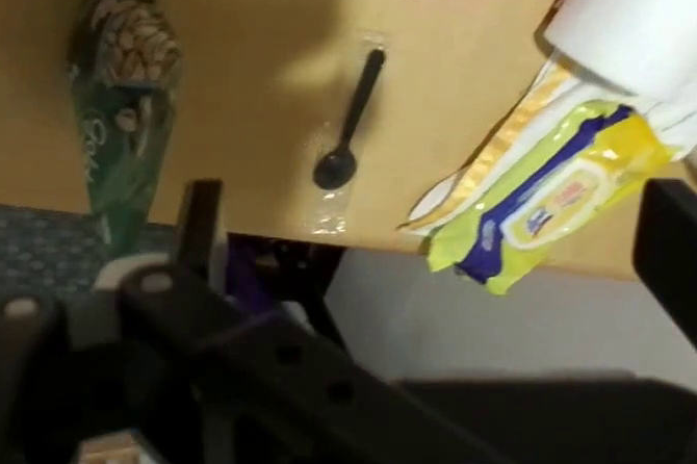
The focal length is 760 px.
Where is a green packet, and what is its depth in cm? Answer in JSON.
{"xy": [125, 55], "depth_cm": 44.1}
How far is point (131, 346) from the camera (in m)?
0.113
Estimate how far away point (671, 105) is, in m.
0.681
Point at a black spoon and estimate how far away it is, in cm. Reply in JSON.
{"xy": [333, 173], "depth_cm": 65.9}
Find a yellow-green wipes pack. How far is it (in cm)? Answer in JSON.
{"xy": [596, 157], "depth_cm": 68.2}
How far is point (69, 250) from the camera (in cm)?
99.5
